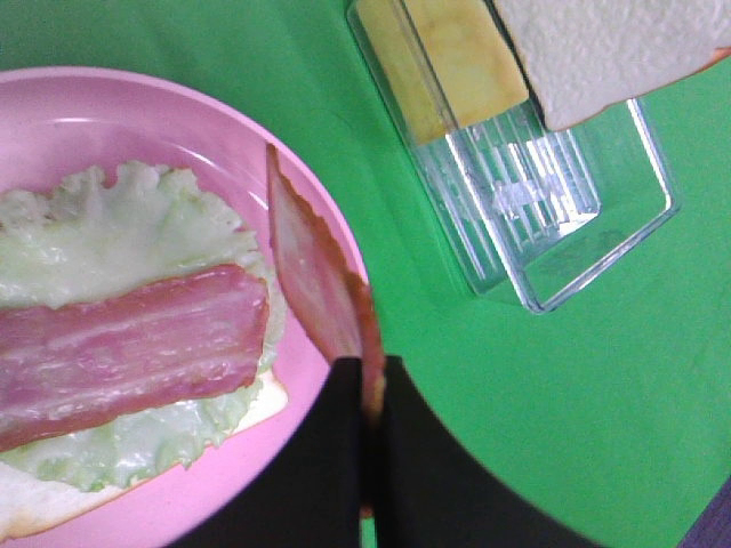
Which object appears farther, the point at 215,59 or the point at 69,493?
the point at 215,59

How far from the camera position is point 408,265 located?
11.79 inches

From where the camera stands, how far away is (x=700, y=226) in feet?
1.389

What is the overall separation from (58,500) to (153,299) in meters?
0.074

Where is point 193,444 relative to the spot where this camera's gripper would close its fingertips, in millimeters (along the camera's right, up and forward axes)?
(-63, -42, 92)

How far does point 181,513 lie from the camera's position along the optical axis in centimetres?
23.0

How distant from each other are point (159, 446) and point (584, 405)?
25.9 cm

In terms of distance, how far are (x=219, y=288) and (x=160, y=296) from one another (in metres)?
0.022

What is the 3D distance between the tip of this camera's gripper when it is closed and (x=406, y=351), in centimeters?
17.7

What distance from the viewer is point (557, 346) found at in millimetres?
347

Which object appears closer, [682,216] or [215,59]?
[215,59]

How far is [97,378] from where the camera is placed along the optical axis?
7.84 inches

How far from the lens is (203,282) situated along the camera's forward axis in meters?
0.218

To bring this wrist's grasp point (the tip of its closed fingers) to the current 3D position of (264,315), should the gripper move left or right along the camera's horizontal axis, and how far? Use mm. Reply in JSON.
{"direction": "left", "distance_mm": 40}

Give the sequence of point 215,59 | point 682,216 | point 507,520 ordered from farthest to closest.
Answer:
point 682,216, point 215,59, point 507,520

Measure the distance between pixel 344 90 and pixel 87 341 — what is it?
169 millimetres

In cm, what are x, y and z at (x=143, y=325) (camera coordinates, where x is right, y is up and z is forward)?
(-8.0, -2.8, 20.7)

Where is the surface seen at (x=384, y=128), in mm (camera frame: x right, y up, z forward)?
(11, 64, 299)

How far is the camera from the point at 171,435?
0.209 meters

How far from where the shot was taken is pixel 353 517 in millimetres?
66

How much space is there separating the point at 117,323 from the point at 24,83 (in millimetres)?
89

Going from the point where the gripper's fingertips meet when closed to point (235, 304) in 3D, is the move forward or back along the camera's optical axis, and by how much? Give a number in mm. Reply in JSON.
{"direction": "forward", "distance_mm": 101}

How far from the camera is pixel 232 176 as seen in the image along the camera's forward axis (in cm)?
24.7

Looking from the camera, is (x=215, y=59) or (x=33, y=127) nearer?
(x=33, y=127)

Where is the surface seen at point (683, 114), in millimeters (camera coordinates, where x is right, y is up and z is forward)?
(238, 100, 423)

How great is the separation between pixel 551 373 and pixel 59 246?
0.896 feet

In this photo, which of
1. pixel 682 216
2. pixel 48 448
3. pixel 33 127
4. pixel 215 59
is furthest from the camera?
pixel 682 216
